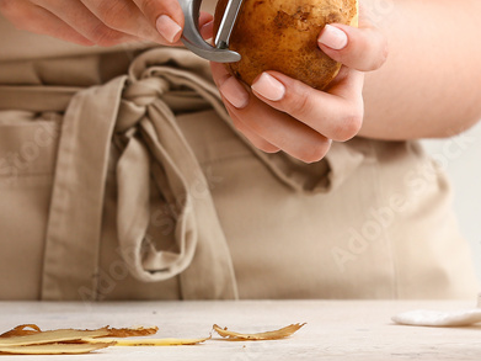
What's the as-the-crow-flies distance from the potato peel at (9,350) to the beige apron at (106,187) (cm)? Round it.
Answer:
30
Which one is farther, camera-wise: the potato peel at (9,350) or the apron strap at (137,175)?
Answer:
apron strap
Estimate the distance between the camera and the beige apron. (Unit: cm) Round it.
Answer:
104
